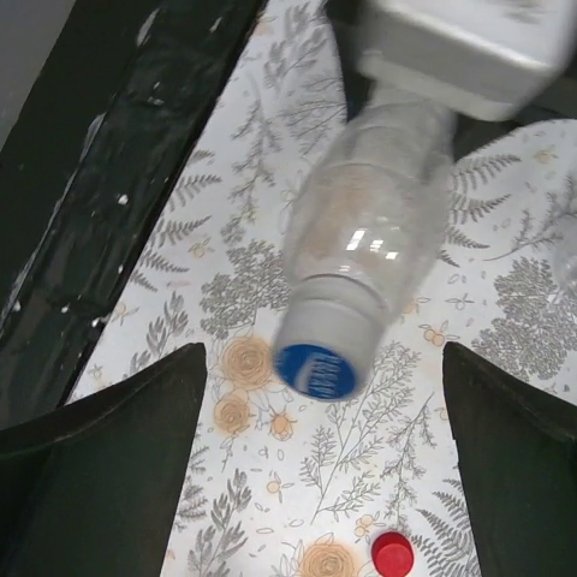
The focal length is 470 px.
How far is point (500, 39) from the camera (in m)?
0.09
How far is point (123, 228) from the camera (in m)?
0.35
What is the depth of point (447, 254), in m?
0.36
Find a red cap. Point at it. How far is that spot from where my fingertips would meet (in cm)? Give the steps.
Where the fingertips would meet: at (323, 354), depth ≈ 14.9 cm
Red cap: at (392, 549), depth ≈ 35.4 cm
Ahead = object depth - fingertip depth = 35.4 - 14.9 = 20.5 cm
Right of the fingertips ≈ 5.1 cm
Down from the fingertips ≈ 17.5 cm
Distance = √(ahead² + right² + down²) = √(20.5² + 5.1² + 17.5²) = 27.4 cm
